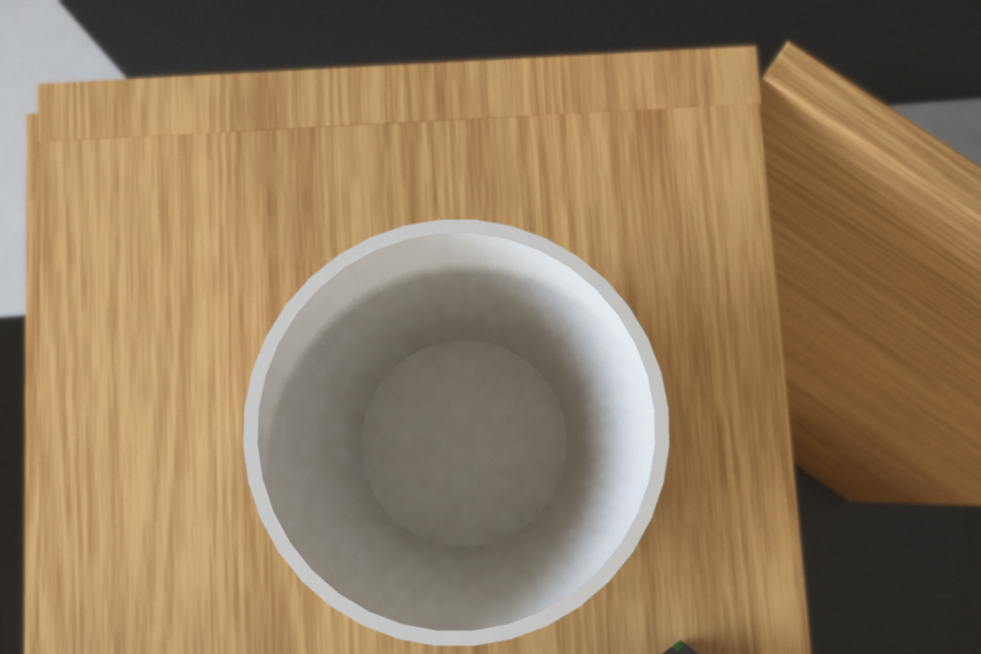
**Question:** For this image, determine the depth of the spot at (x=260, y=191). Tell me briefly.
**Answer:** Estimated at 32.3 cm.

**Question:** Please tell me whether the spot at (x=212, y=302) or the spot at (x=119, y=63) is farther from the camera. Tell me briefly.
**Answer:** The spot at (x=119, y=63) is further away.

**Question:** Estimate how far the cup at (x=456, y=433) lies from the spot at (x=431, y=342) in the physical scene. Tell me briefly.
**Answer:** About 2.6 cm apart.

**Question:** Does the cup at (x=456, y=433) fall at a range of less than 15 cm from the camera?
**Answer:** nope

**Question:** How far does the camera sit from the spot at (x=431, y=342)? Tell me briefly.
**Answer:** Looks like 31.0 cm.

